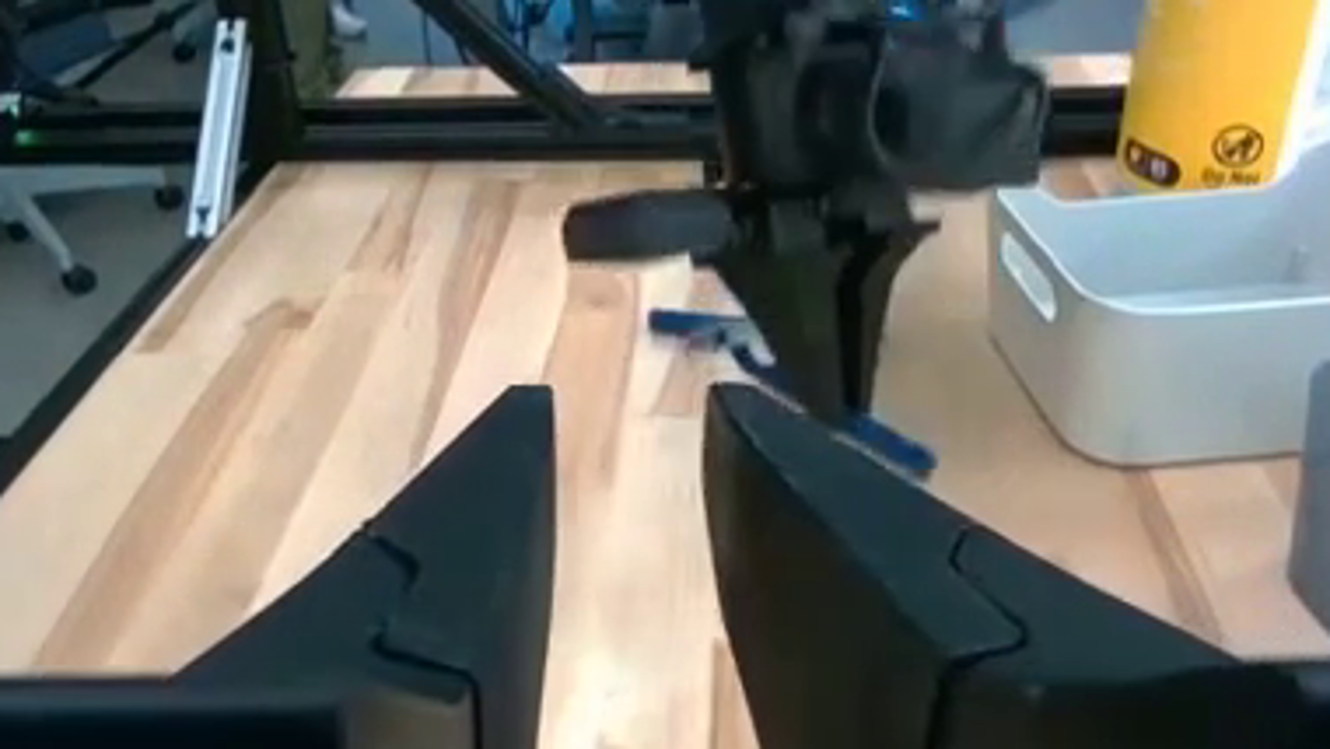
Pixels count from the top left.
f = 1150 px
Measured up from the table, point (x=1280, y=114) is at 85 millimetres.
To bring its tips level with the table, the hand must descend 257 millimetres.
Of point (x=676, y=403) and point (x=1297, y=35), point (x=1297, y=35) is higher.
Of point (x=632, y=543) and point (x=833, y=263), point (x=833, y=263) is higher.
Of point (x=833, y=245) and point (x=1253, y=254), point (x=833, y=245) is higher.
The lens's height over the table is 327 millimetres.
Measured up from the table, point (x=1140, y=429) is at 28 millimetres.
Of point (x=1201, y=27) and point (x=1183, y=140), point (x=1201, y=27) is higher.
